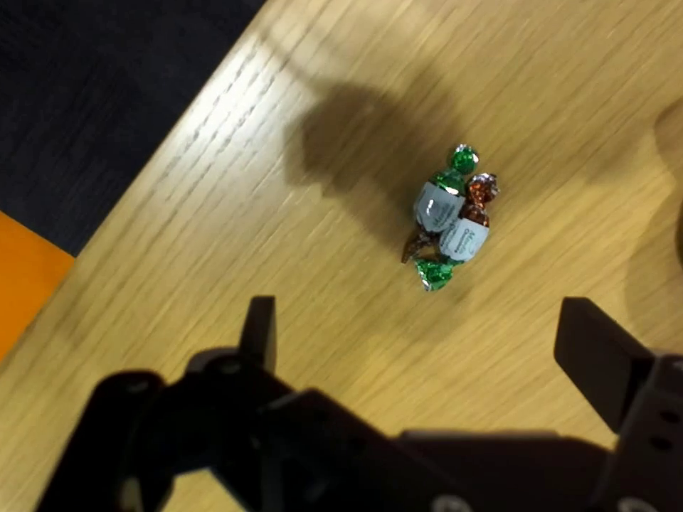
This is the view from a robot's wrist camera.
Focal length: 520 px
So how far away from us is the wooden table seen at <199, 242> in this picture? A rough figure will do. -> about 27 cm
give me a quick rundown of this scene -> Two wrapped candies with shiny twisted ends sit close together on a light wood surface. Black gripper parts fill the bottom of the view, and shadows fall across the surface. Past the edge at the upper left there's a dark area with an orange patch below it.
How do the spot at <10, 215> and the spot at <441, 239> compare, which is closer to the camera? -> the spot at <441, 239>
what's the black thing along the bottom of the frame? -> It's the gripper, with its two jaws open.
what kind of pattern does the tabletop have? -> It has a streaky wood grain running diagonally.
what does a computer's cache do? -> It keeps frequently used data somewhere quick to reach so it doesn't have to be fetched from slower storage each time.
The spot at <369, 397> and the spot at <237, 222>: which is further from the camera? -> the spot at <369, 397>
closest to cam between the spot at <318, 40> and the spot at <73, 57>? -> the spot at <318, 40>
